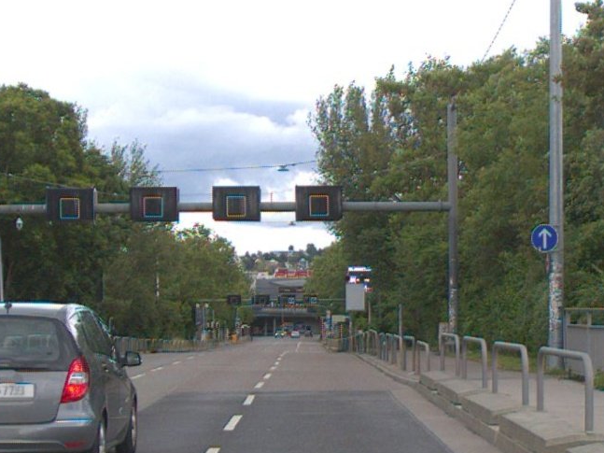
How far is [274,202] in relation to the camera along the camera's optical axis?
58.2m

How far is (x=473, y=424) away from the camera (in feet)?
64.2

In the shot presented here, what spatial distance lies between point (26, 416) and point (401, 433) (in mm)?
7628

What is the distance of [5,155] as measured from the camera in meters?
71.6

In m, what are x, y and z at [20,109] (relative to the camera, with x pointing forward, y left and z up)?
(70.47, 13.03, 5.10)

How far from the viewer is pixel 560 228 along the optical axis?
40563mm

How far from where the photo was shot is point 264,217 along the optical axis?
5888cm

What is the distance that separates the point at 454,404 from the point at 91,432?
34.6 ft

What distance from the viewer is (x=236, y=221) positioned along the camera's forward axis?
192 ft

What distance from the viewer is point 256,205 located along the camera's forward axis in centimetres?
5790

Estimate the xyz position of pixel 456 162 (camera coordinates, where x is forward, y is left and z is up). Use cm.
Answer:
(5829, -596, 233)

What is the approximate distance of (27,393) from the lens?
12.6 m

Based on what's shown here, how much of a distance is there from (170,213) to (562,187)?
2223 centimetres

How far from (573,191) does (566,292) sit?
3217mm

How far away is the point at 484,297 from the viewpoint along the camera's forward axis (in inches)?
2274

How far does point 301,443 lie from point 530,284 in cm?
2538

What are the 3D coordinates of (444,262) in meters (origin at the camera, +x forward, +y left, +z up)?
(64.56, -6.12, -1.49)
